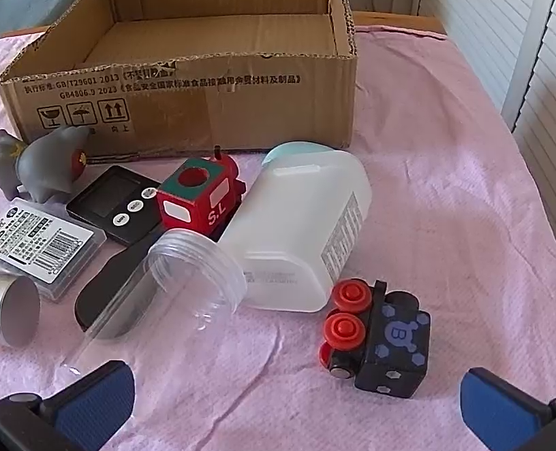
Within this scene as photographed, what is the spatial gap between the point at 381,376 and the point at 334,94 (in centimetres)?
18.6

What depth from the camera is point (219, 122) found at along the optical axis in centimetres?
34.2

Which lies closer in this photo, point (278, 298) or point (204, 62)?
point (278, 298)

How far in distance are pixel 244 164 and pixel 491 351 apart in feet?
0.679

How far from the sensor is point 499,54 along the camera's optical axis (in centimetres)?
84.3

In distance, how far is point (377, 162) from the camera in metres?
0.358

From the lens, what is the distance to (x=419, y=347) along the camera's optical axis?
8.82 inches

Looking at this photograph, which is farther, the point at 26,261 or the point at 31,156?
the point at 31,156

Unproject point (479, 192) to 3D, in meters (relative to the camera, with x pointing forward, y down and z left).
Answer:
(0.331, -0.024, -0.138)

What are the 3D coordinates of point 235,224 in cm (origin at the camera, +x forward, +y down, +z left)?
(26.7, 0.0, 2.2)

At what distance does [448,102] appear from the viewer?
410mm

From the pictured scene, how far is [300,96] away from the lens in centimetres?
32.7

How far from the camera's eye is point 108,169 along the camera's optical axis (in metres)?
0.348

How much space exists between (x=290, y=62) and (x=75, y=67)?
0.242 metres

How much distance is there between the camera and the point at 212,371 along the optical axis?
9.63 inches

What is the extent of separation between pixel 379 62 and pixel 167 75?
0.233 meters

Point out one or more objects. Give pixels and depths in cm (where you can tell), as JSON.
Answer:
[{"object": "clear empty jar", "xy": [174, 286]}, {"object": "white plastic container", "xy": [300, 235], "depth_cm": 24.8}]

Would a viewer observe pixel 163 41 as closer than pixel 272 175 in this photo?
No
